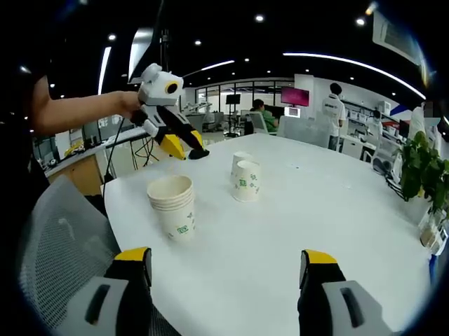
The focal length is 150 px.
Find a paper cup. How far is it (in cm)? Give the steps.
Position in the image: (247, 180)
Edges: (244, 201), (249, 161)
Span in the image = √((249 - 244)² + (201 - 161)²) = 40 px
Real span ≈ 9.6 cm
Distance = focal length · real span / span in the image = 150 · 9.6 / 40 = 36.0 cm
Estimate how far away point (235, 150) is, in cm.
73.2
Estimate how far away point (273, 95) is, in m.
4.598
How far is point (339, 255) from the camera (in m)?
0.184
